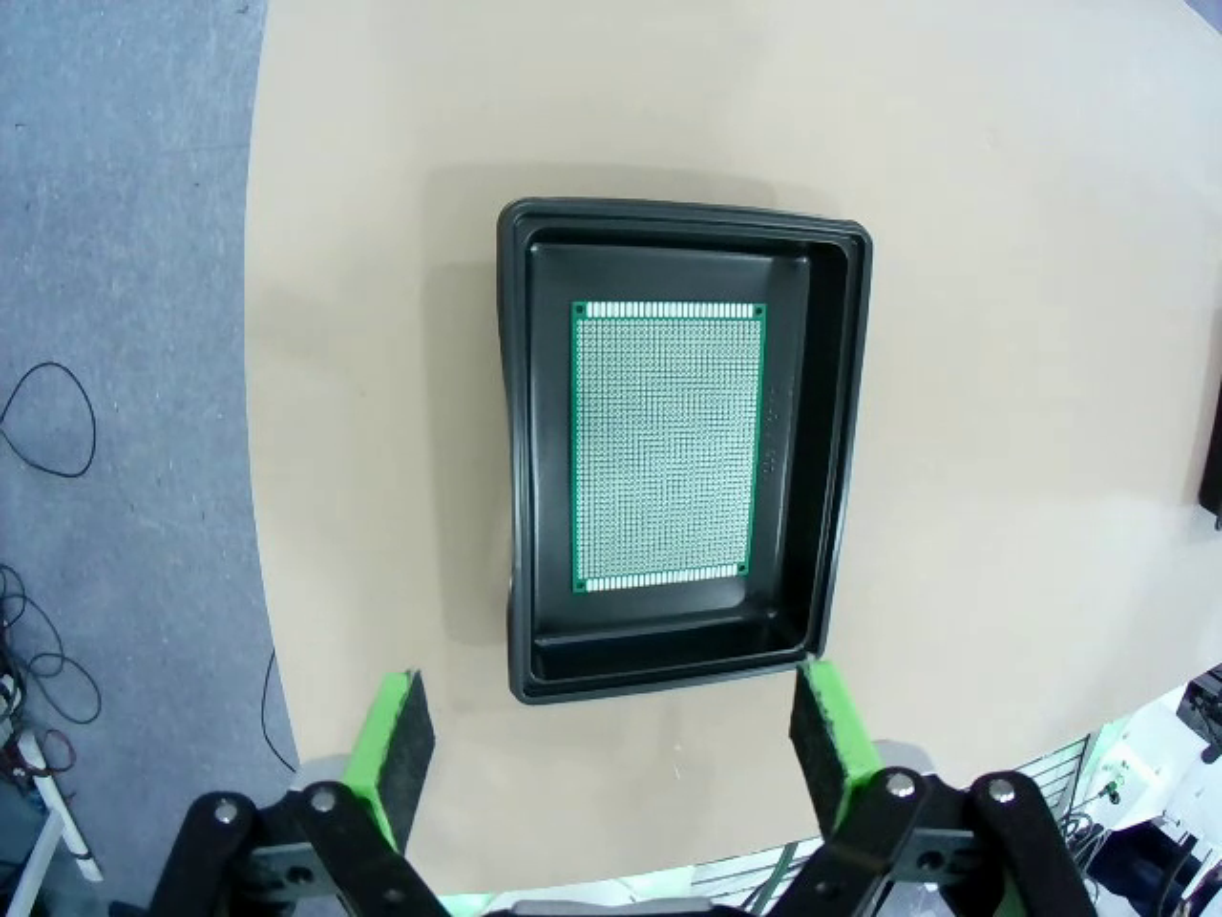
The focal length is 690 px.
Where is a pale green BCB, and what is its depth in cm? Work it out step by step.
Pixel: (667, 446)
Endpoints: (669, 302), (669, 583)
Size in the image = 583 - 302 = 281 px
True size ≈ 11.7 cm
Distance = focal length * true size / size in the image = 690 * 11.7 / 281 = 28.7 cm
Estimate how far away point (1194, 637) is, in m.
0.47
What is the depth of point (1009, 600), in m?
0.36
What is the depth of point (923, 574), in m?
0.34
